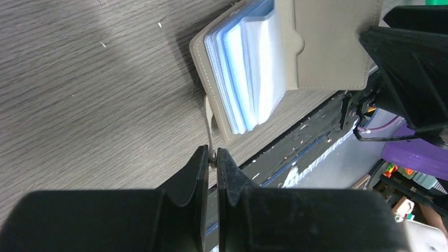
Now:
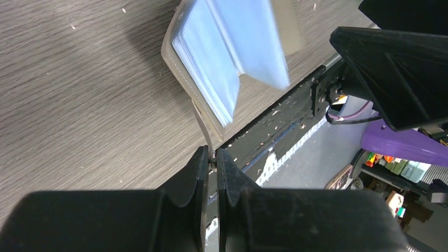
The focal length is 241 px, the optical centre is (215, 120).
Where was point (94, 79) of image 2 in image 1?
[122, 99]
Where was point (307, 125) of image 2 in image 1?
[334, 138]
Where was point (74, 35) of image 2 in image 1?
[104, 54]
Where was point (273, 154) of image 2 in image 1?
[295, 168]
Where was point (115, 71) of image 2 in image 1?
[145, 90]
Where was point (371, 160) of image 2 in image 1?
[389, 170]
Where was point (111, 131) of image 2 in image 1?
[135, 153]
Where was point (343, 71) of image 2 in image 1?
[378, 84]
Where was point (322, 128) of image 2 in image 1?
[347, 140]
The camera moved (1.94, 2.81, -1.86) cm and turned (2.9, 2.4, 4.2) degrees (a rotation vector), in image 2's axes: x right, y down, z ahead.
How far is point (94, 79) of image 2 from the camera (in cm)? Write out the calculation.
Same point in image 1: (122, 99)
Lens distortion: small
Without the rotation = (122, 99) rotated by (-2.9, -2.4, -4.2) degrees = (110, 118)
Disparity in y = 118 - 79 = 39 px
Pixels from centre = 118 - 120 = -2 px
Depth = (focal length · move down - pixels from centre · move ahead) / disparity = (241 · 2.81 - (-2) · (-1.86)) / 39 = (677.21 - 3.72) / 39 = 673.49 / 39 = 17.3 cm
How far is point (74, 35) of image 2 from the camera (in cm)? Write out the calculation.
Same point in image 1: (104, 54)
Lens distortion: small
Without the rotation = (104, 54) rotated by (-2.9, -2.4, -4.2) degrees = (89, 74)
Disparity in y = 74 - 35 = 39 px
Pixels from centre = 74 - 120 = -46 px
Depth = (focal length · move down - pixels from centre · move ahead) / disparity = (241 · 2.81 - (-46) · (-1.86)) / 39 = (677.21 - 85.56) / 39 = 591.65 / 39 = 15.2 cm
